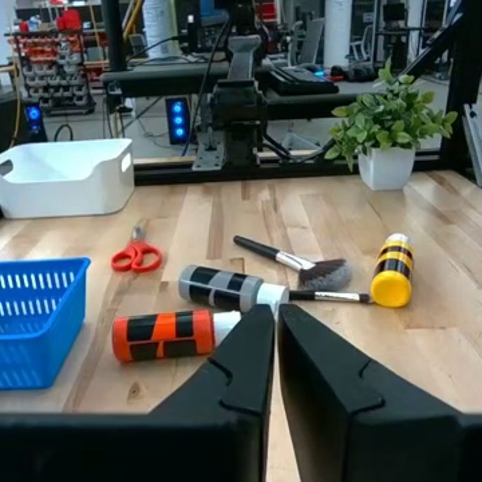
**In a horizontally flipped copy of this photo, is the handle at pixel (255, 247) to the right or left of the bottle at pixel (391, 276)?**
right

**If the bottle at pixel (391, 276) were slid sideways to the farther side edge of the photo, which edge would it reach, left or right?**
left

